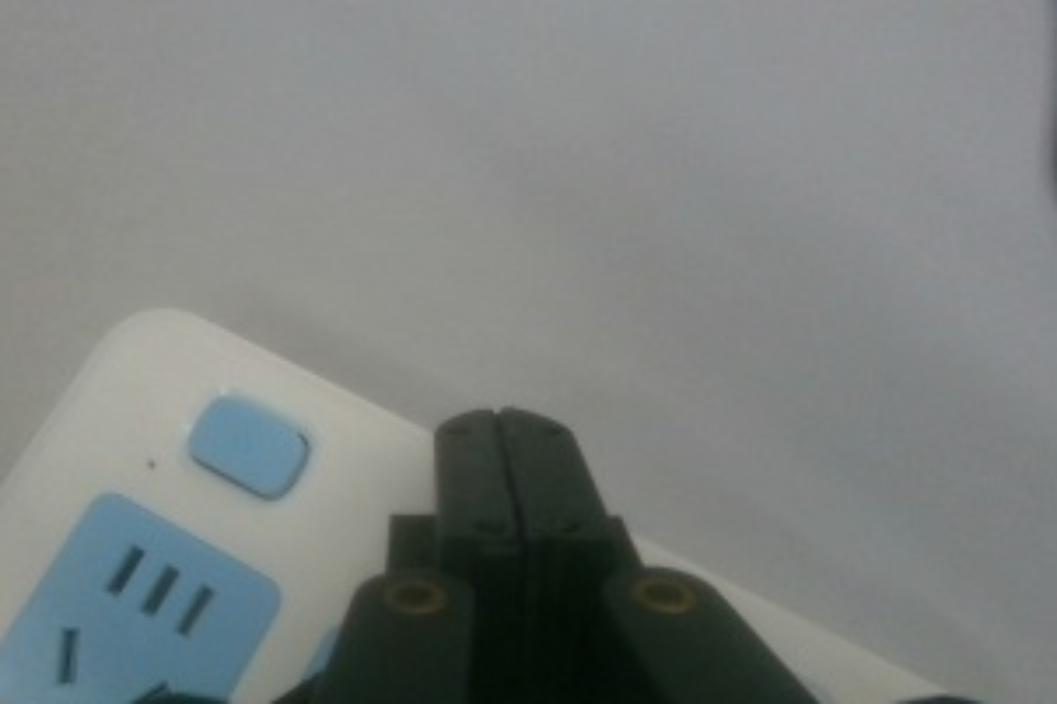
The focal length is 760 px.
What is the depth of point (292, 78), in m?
0.174
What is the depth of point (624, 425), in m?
0.150
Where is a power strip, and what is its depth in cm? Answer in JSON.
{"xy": [176, 544], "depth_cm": 11.5}
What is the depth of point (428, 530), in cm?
8.7
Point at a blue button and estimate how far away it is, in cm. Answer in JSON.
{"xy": [246, 443], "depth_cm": 11.9}
